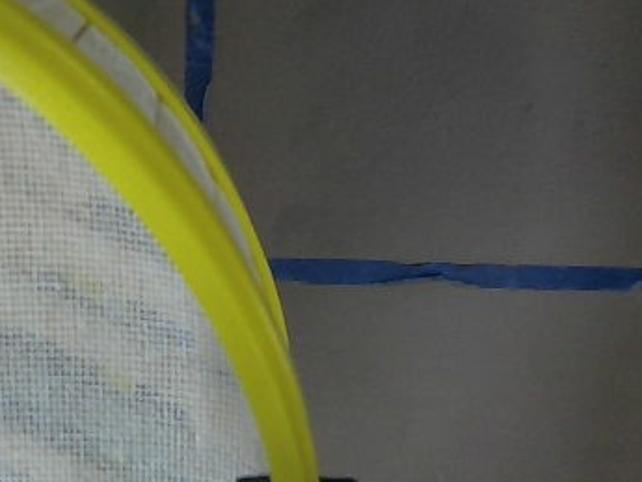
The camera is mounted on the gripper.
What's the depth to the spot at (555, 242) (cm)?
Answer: 34.8 cm
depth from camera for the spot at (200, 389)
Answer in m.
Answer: 0.158 m
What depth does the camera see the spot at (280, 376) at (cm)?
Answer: 13.1 cm
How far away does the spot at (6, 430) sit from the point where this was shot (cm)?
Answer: 16.0 cm
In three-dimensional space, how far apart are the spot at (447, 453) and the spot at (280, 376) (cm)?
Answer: 24.6 cm
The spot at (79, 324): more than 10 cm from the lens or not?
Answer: yes
